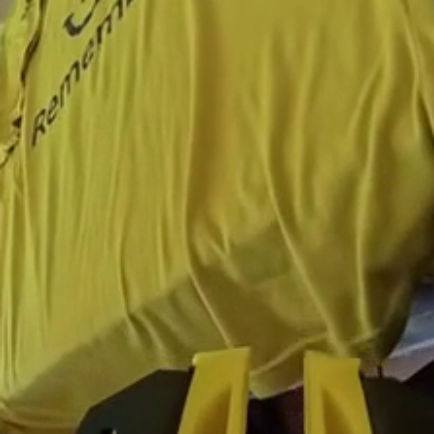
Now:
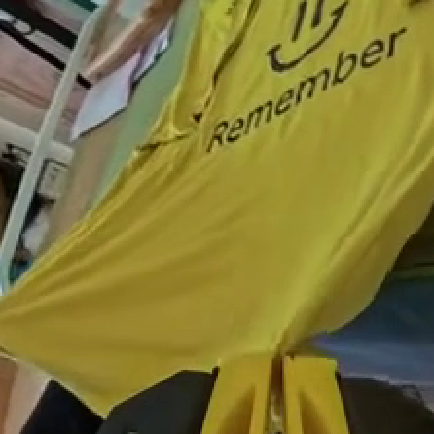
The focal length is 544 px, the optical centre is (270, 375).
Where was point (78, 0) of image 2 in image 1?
out of view
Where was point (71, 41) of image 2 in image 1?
out of view
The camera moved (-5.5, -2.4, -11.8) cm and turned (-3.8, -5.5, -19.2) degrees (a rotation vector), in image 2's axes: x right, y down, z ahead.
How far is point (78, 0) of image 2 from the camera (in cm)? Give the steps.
Match in image 1: out of view, so can't triangulate
Depth by eye ≈ 143.3 cm
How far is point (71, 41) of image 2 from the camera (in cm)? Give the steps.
Match in image 1: out of view, so can't triangulate
Depth by eye ≈ 147.6 cm
